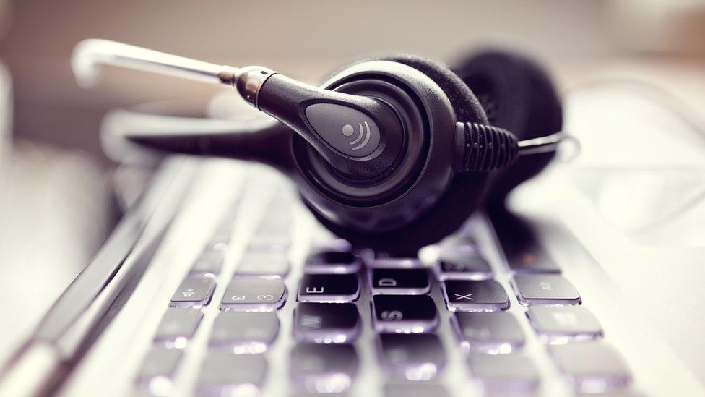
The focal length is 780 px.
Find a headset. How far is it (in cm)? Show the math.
Location: (371, 137)
Edge pixels: (79, 82), (552, 155)
Apparent size = √((552 − 79)² + (155 − 82)²) = 479 px
True size ≈ 12.8 cm
Distance = focal length × true size ÷ apparent size = 780 × 12.8 ÷ 479 = 20.8 cm
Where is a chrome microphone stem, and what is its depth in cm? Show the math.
Location: (143, 61)
Edge pixels: (72, 54), (237, 73)
Apparent size = √((237 − 72)² + (73 − 54)²) = 166 px
True size ≈ 5.0 cm
Distance = focal length × true size ÷ apparent size = 780 × 5.0 ÷ 166 = 23.5 cm
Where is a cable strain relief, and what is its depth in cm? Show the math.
Location: (484, 147)
Edge pixels: (456, 146), (518, 150)
Apparent size = √((518 − 456)² + (150 − 146)²) = 62 px
True size ≈ 1.6 cm
Distance = focal length × true size ÷ apparent size = 780 × 1.6 ÷ 62 = 20.1 cm
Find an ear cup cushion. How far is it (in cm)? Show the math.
Location: (457, 189)
Edge pixels: (407, 255), (461, 80)
Apparent size = √((461 − 407)² + (255 − 80)²) = 183 px
True size ≈ 4.9 cm
Distance = focal length × true size ÷ apparent size = 780 × 4.9 ÷ 183 = 20.9 cm
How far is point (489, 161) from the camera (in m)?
0.203
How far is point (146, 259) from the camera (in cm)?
22.1
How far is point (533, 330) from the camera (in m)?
0.190
